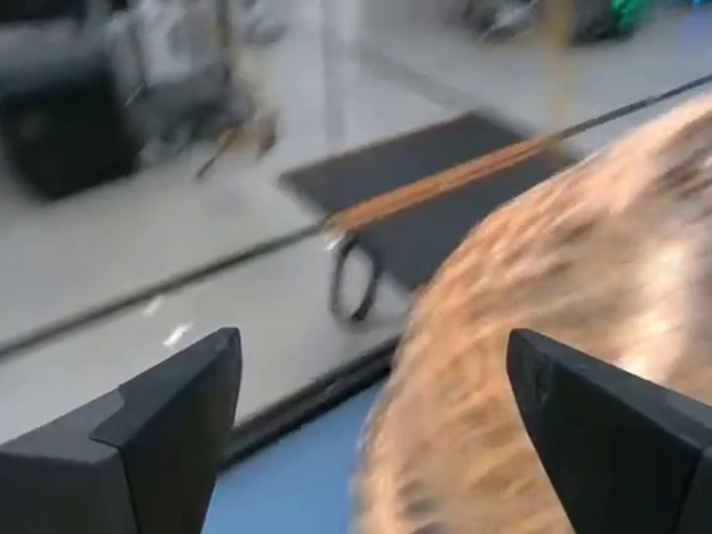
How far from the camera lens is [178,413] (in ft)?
0.235

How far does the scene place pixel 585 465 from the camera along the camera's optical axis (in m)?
0.081

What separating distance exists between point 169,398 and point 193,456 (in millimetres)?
14

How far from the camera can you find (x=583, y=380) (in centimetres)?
8.1

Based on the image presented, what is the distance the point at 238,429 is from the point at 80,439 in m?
0.321

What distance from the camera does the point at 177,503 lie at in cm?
7.3

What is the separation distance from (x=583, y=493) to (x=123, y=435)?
7.3cm

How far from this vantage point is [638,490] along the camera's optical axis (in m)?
0.069

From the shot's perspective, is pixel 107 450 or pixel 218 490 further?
pixel 218 490

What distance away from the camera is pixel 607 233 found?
22.2 centimetres

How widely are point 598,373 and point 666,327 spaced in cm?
12.8

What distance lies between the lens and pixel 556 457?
3.49 inches

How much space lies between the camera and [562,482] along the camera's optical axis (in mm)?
87

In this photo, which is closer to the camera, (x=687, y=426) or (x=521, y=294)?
(x=687, y=426)

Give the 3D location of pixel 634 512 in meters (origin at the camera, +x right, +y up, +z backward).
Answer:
(0.040, -0.035, -0.070)

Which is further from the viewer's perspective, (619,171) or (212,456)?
(619,171)

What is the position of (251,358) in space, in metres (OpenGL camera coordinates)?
(-0.326, -0.282, -1.468)
